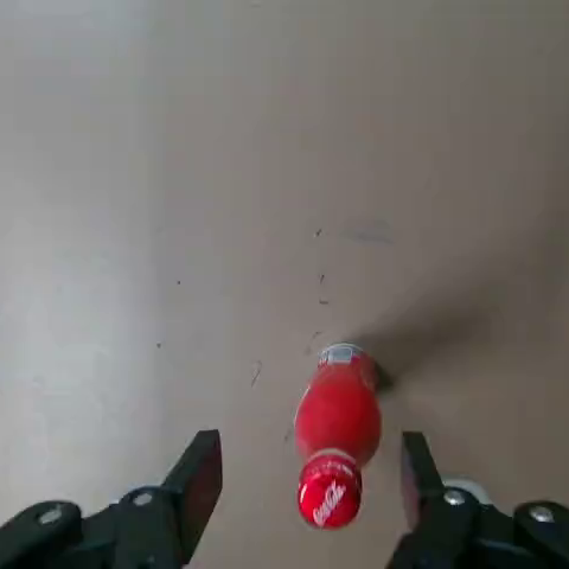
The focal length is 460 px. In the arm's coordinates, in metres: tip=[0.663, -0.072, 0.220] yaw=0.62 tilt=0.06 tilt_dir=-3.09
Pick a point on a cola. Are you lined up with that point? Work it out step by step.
Cola: pixel (337, 434)
Going straight down, the gripper lands at: (342, 332)
Gap right in the picture: about 0.004 m
Gap up in the picture: about -0.024 m
Picture right, in the arm's axes = (cos(yaw), sin(yaw)) = (cos(0.62), sin(0.62)) = (0.814, 0.581)
Picture up, in the arm's axes = (-sin(yaw), cos(yaw)) = (-0.581, 0.814)
Move = gap right * picture right + gap up * picture up = 0.004 * (0.814, 0.581) + (-0.024) * (-0.581, 0.814) = (0.017, -0.017) m
Target = tip + move = (0.663, -0.072) + (0.017, -0.017) = (0.680, -0.089) m
Length of the move = sqrt(0.017^2 + (-0.017)^2) = 0.024 m
Lined up (within 0.02 m)? 0.024 >= 0.02, so no
